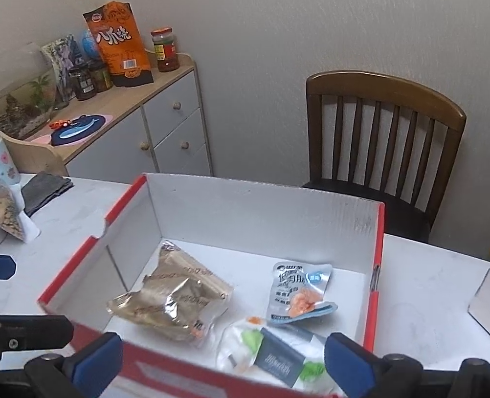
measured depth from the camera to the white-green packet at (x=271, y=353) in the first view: 29 cm.
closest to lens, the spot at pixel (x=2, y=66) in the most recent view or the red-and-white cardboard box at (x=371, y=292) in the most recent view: The red-and-white cardboard box at (x=371, y=292) in the most recent view.
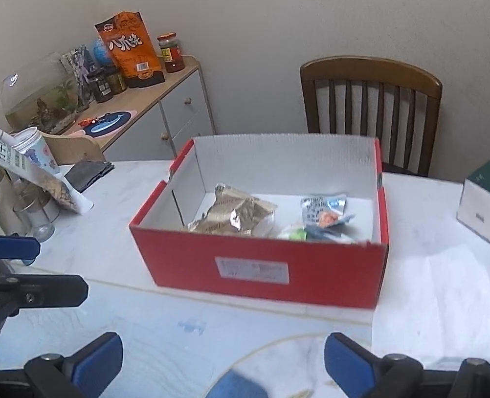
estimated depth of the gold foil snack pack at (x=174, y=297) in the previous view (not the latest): 31 cm.
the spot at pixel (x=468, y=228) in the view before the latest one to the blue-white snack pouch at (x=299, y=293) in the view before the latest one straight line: 100 cm.
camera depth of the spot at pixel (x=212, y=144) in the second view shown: 55 cm.
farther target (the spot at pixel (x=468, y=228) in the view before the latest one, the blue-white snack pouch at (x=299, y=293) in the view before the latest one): The spot at pixel (x=468, y=228) in the view before the latest one.
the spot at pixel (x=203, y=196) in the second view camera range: 60 cm.
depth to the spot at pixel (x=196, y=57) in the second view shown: 124 cm.
